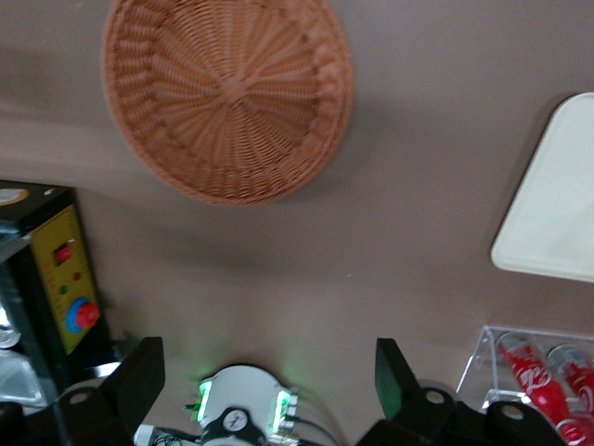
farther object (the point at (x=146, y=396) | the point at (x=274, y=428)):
point at (x=274, y=428)
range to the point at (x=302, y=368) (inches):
28
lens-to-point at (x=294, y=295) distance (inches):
25
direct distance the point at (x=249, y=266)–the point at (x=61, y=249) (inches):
11
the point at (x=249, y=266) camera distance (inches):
24
